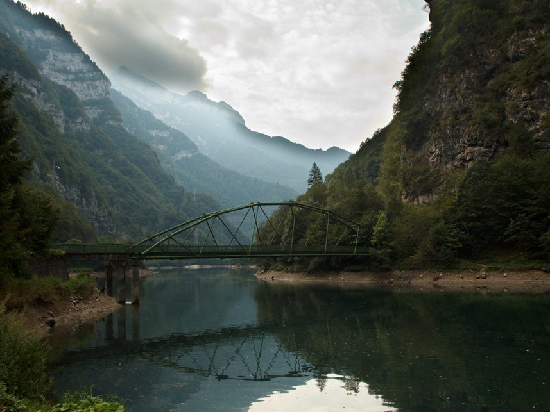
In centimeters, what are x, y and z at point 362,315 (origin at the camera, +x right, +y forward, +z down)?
(734, 3052, 916)

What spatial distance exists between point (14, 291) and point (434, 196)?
6824 centimetres

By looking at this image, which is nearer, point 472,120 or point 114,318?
point 114,318

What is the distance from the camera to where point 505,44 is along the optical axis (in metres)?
67.2

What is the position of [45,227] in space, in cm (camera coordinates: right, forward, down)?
(-2235, 3604, 214)

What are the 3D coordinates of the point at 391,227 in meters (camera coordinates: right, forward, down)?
(21.07, 66.29, 3.97)

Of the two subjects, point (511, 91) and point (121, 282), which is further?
point (511, 91)

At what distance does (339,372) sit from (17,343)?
12.0 metres

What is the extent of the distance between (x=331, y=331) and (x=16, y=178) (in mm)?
20655

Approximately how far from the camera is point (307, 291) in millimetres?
54357

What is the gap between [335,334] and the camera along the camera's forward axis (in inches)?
940

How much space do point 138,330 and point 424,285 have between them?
41214 millimetres

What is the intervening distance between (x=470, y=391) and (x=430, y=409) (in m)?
2.33

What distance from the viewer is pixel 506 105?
63265 mm

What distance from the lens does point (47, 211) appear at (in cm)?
3927

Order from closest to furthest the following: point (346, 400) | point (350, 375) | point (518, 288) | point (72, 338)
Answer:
point (346, 400) → point (350, 375) → point (72, 338) → point (518, 288)

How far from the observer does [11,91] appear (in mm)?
20602

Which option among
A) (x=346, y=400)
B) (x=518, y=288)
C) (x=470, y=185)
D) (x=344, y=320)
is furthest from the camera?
(x=470, y=185)

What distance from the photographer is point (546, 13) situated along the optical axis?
62.2 metres

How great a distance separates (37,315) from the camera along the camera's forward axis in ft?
83.3

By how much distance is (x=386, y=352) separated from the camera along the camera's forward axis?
1847cm

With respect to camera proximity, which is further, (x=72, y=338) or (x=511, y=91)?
(x=511, y=91)

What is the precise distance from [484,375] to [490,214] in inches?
1833
